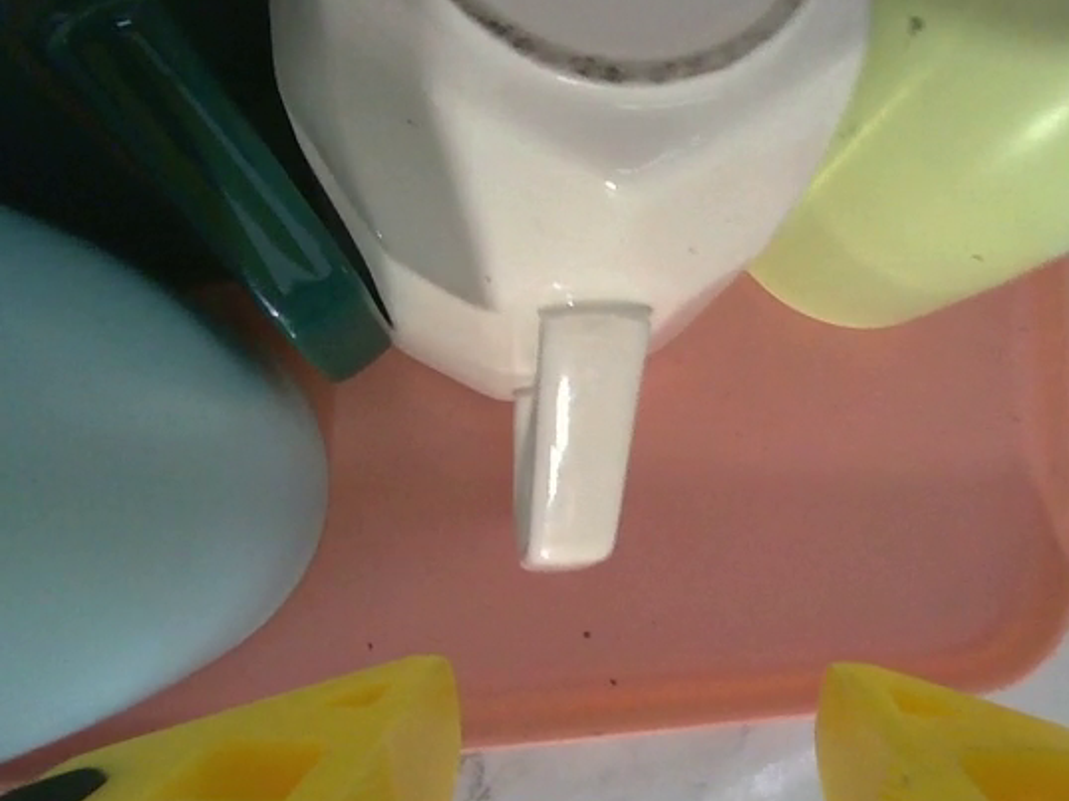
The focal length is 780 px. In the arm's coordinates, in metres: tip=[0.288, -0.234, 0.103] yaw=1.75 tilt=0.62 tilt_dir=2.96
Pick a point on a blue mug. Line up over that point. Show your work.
Blue mug: at (122, 503)
Spot straight below the gripper: (551, 607)
Gap right in the image ≈ -0.060 m
Gap up in the image ≈ 0.024 m
Image right, in the arm's axes = (cos(yaw), sin(yaw)) = (cos(1.75), sin(1.75)) = (-0.178, 0.984)
Image up, in the arm's axes = (-sin(yaw), cos(yaw)) = (-0.984, -0.178)
Move = gap right × image right + gap up × image up = -0.060 × (-0.178, 0.984) + 0.024 × (-0.984, -0.178) = (-0.013, -0.063) m
New position = tip + move = (0.288, -0.234) + (-0.013, -0.063) = (0.275, -0.297) m
Length of the move = √((-0.013)² + (-0.063)²) = 0.064 m
Lined up before moving (within 0.02 m)? 0.064 ≥ 0.02, so no
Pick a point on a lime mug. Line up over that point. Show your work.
Lime mug: at (996, 161)
Spot straight below the gripper: (551, 607)
Gap right in the image ≈ 0.058 m
Gap up in the image ≈ 0.077 m
Image right, in the arm's axes = (cos(yaw), sin(yaw)) = (cos(1.75), sin(1.75)) = (-0.178, 0.984)
Image up, in the arm's axes = (-sin(yaw), cos(yaw)) = (-0.984, -0.178)
Move = gap right × image right + gap up × image up = 0.058 × (-0.178, 0.984) + 0.077 × (-0.984, -0.178) = (-0.086, 0.043) m
New position = tip + move = (0.288, -0.234) + (-0.086, 0.043) = (0.202, -0.191) m
Length of the move = √((-0.086)² + 0.043²) = 0.096 m
Lined up before moving (within 0.02 m)? 0.096 ≥ 0.02, so no
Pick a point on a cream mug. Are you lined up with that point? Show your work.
Cream mug: at (577, 161)
Spot straight below the gripper: (551, 607)
Gap right in the image ≈ -0.012 m (measured in the arm's xy plane; from this camera angle, the point appears right of the landing spot)
Gap up in the image ≈ 0.058 m
Image right, in the arm's axes = (cos(yaw), sin(yaw)) = (cos(1.75), sin(1.75)) = (-0.178, 0.984)
Image up, in the arm's axes = (-sin(yaw), cos(yaw)) = (-0.984, -0.178)
Move = gap right × image right + gap up × image up = -0.012 × (-0.178, 0.984) + 0.058 × (-0.984, -0.178) = (-0.055, -0.022) m
New position = tip + move = (0.288, -0.234) + (-0.055, -0.022) = (0.233, -0.256) m
Length of the move = √((-0.055)² + (-0.022)²) = 0.059 m
Lined up (within 0.02 m)? 0.059 ≥ 0.02, so no
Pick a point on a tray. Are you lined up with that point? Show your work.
Tray: at (835, 561)
Spot straight below the gripper: (551, 607)
Gap right in the image ≈ 0.071 m
Gap up in the image ≈ 0.010 m
Image right, in the arm's axes = (cos(yaw), sin(yaw)) = (cos(1.75), sin(1.75)) = (-0.178, 0.984)
Image up, in the arm's axes = (-sin(yaw), cos(yaw)) = (-0.984, -0.178)
Move = gap right × image right + gap up × image up = 0.071 × (-0.178, 0.984) + 0.010 × (-0.984, -0.178) = (-0.022, 0.068) m
New position = tip + move = (0.288, -0.234) + (-0.022, 0.068) = (0.266, -0.166) m
Length of the move = √((-0.022)² + 0.068²) = 0.071 m
Lined up (within 0.02 m)? 0.071 ≥ 0.02, so no
